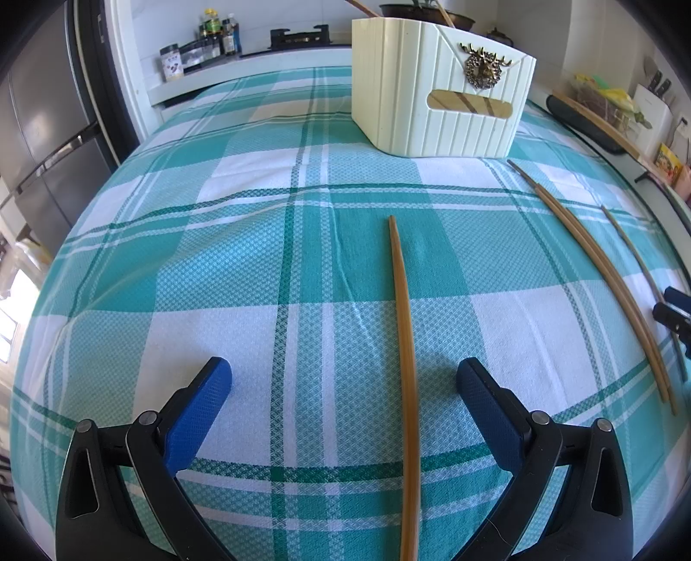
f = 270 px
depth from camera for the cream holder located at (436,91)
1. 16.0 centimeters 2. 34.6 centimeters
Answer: 1
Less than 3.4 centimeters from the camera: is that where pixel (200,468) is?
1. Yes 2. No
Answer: 2
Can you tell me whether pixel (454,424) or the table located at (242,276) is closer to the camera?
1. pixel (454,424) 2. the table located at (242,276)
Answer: 1
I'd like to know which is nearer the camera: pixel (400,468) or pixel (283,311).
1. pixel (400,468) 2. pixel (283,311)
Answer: 1
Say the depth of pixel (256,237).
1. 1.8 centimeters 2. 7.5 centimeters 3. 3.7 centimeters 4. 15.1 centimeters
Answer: 4
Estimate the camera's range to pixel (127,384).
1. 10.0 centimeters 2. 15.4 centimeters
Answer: 1
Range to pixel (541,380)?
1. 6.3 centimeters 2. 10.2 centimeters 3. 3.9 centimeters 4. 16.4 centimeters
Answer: 2
